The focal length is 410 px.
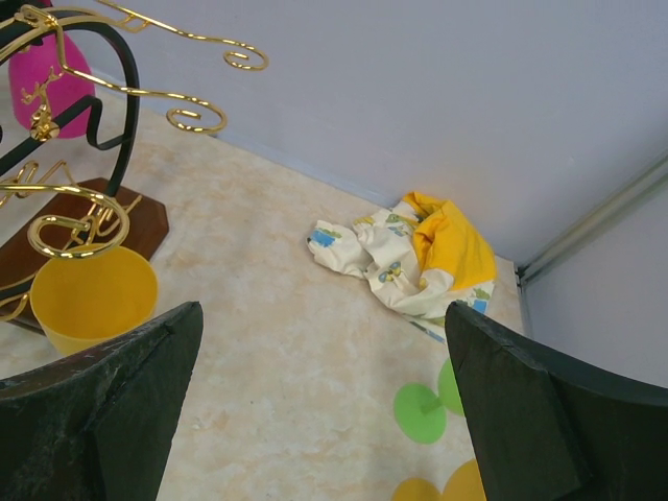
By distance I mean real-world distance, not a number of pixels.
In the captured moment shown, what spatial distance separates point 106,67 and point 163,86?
95 millimetres

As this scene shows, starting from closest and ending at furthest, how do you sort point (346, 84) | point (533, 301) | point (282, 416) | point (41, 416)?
point (41, 416), point (282, 416), point (346, 84), point (533, 301)

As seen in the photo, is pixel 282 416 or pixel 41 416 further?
pixel 282 416

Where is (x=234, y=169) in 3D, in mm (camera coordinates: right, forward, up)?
(-160, 655, 135)

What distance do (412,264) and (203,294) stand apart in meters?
0.293

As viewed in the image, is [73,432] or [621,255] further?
[621,255]

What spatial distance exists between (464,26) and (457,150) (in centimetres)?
18.8

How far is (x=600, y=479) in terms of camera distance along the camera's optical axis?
0.068 meters

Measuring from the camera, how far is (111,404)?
8.6 centimetres

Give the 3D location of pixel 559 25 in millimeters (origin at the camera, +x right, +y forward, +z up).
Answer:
(284, 507, 286)

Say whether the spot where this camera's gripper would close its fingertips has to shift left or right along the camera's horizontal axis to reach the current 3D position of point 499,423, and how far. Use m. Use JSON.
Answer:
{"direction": "right", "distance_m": 0.046}

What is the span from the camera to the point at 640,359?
535mm

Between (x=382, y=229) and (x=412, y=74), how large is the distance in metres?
0.226

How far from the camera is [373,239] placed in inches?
23.89

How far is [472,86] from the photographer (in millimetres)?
580

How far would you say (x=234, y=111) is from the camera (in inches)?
26.71

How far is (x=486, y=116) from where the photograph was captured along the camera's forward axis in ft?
1.999

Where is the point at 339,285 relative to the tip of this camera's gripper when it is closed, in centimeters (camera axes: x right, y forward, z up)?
(1.2, 44.7, -2.6)

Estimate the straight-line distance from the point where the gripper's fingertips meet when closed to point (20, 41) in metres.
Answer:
0.259

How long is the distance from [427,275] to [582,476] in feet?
1.664

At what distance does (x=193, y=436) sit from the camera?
16.30 inches

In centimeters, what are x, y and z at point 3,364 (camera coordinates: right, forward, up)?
(-31.9, 39.0, -10.7)

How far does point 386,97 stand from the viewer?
0.616 m

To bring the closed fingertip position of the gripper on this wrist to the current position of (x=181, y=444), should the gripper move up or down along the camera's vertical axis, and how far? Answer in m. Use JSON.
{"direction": "down", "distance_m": 0.170}

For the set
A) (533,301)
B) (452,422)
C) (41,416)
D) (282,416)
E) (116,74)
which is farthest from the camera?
(533,301)

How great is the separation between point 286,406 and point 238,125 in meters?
0.468

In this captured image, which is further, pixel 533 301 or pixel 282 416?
pixel 533 301
